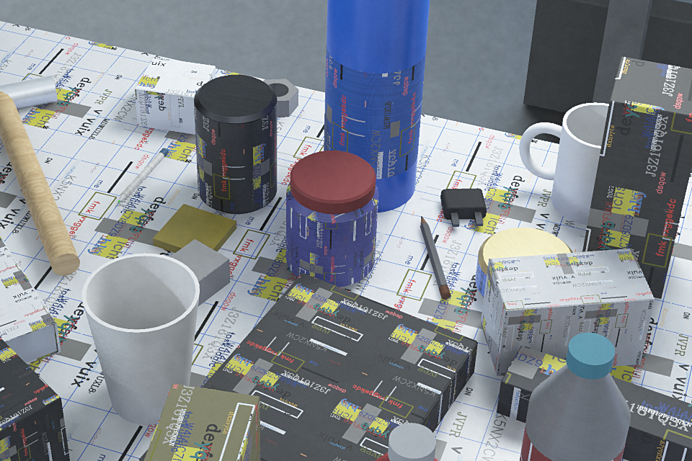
**Question:** distance from camera to the jar at column 331, row 217?
[a] 259 centimetres [b] 120 centimetres
**Answer:** b

**Question:** Order pixel column 354, row 214 and the box at column 170, row 94 by distance to the camera: which is closest?
[a] the box at column 170, row 94 [b] pixel column 354, row 214
**Answer:** b

**Question:** Which is closer: the plug at column 463, row 205, the bottle at column 578, row 408?
[a] the bottle [b] the plug
**Answer:** a

**Question:** From the camera, how far is pixel column 325, row 169?
[a] 73 centimetres [b] 122 centimetres
**Answer:** b

